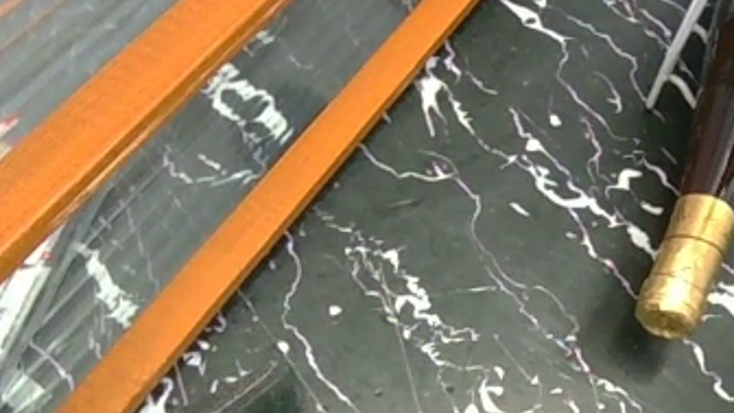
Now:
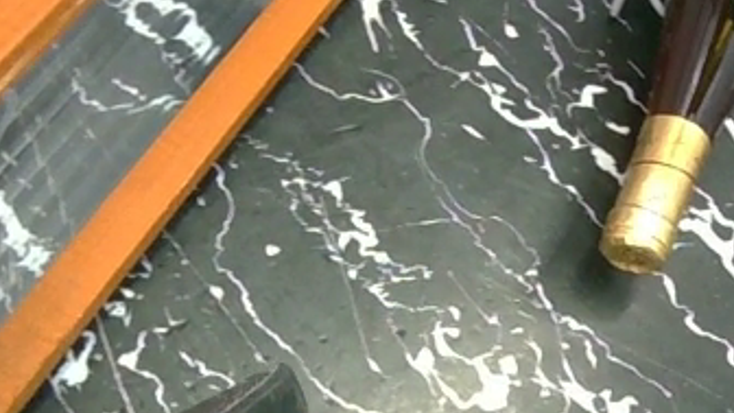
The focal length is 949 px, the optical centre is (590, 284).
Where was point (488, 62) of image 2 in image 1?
[533, 147]
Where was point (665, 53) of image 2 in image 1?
[696, 142]
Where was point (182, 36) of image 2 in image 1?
[261, 118]
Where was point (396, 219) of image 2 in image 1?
[447, 285]
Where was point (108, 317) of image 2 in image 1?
[185, 366]
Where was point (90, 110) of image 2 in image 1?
[178, 182]
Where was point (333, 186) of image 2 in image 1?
[391, 255]
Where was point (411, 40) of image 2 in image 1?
[465, 126]
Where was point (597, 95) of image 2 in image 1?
[633, 178]
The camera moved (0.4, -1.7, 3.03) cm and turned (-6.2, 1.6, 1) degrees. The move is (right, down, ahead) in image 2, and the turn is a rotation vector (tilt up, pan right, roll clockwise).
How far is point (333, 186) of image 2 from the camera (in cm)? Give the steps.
Same point in image 1: (391, 255)
Lens distortion: small
With the camera's turn undone = (391, 255) rotated by (6.2, -1.6, -1) degrees = (360, 155)
Disparity in y = 155 - 186 = -31 px
Pixels from centre = 155 - 284 = -129 px
Depth = (focal length * move down - pixels from centre * move ahead) / disparity = (949 * (-1.7) - (-129) * 3.03) / (-31) = (-1613.3 - (-390.87)) / (-31) = -1222.43 / (-31) = 39.4 cm
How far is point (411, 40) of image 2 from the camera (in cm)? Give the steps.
Same point in image 1: (465, 126)
Lens distortion: small
With the camera's turn undone = (465, 126) rotated by (6.2, -1.6, -1) degrees = (431, 20)
Disparity in x = 431 - 411 = 20 px
Pixels from centre = 431 - 590 = -159 px
Depth = (focal length * move right - pixels from centre * move ahead) / disparity = (949 * 0.4 - (-159) * 3.03) / 20 = (379.6 - (-481.77)) / 20 = 861.37 / 20 = 43.1 cm
